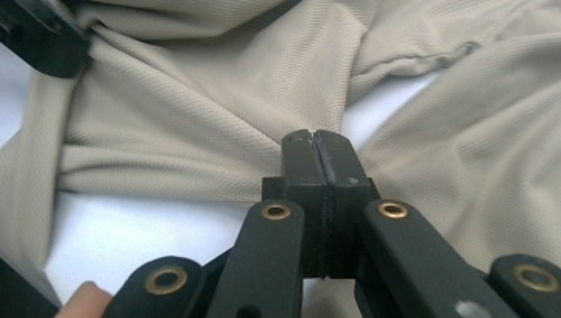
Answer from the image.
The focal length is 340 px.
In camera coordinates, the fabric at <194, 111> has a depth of 113mm.
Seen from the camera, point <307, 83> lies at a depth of 130mm.
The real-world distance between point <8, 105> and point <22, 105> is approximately 6mm.
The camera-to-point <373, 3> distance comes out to 163mm.
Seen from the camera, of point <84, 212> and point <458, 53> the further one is point <458, 53>.
